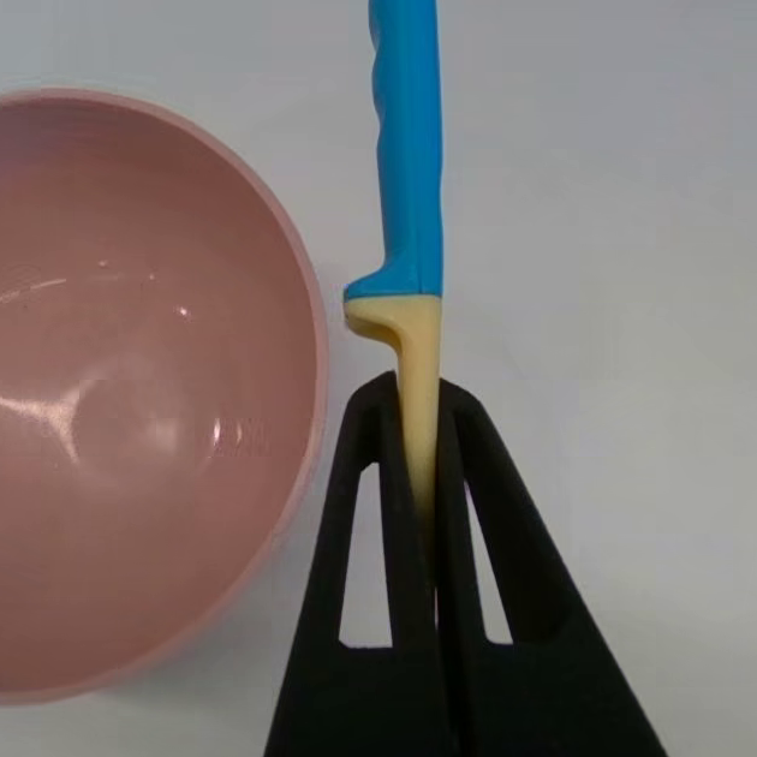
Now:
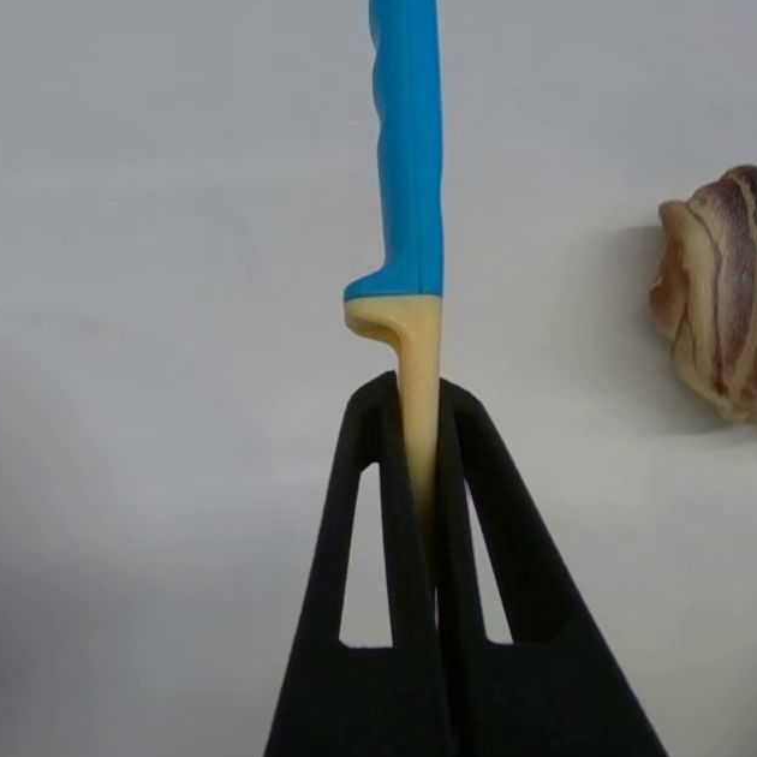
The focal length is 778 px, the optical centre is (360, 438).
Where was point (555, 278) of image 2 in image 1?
out of view
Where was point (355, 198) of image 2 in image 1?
[698, 242]
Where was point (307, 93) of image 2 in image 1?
[676, 144]
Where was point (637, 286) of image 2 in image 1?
out of view
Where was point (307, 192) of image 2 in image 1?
[656, 228]
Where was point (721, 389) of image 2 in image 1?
out of view
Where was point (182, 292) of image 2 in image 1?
[529, 288]
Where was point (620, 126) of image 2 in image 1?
out of view
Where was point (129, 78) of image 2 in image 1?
[527, 104]
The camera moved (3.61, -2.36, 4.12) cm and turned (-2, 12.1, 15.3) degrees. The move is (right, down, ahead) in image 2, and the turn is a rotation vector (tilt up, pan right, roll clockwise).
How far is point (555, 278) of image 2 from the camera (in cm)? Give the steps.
In image 1: out of view, so can't triangulate
Depth ≈ 22.9 cm
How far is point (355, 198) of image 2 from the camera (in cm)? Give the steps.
In image 1: (698, 242)
Lens distortion: small
Without the rotation = (698, 242) rotated by (2, -12.1, -15.3) degrees = (458, 168)
Disparity in x = 458 - 355 = 103 px
Pixels from centre = 458 - 360 = 98 px
Depth = (focal length · move right - pixels from centre · move ahead) / disparity = (778 · 3.61 - 98 · 4.12) / 103 = (2808.58 - 403.76) / 103 = 2404.82 / 103 = 23.3 cm
